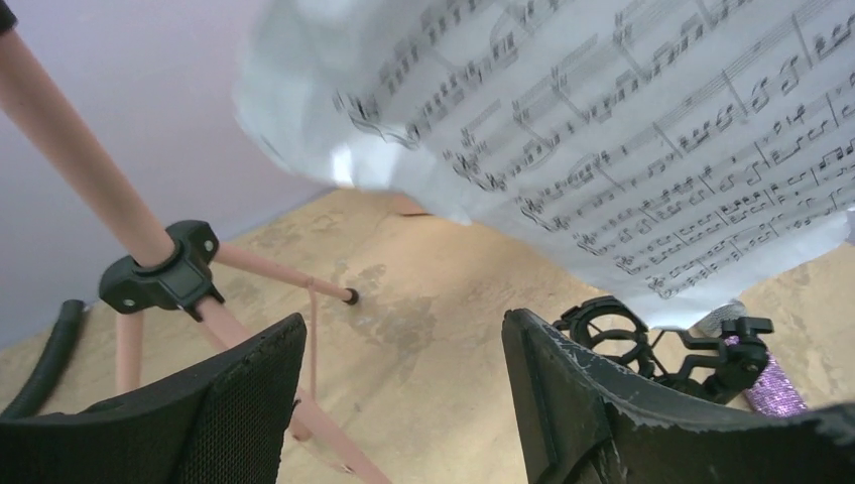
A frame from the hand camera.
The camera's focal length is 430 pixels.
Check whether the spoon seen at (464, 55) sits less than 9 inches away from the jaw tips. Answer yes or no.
Not in the image.
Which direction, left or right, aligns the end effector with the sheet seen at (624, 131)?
Right.
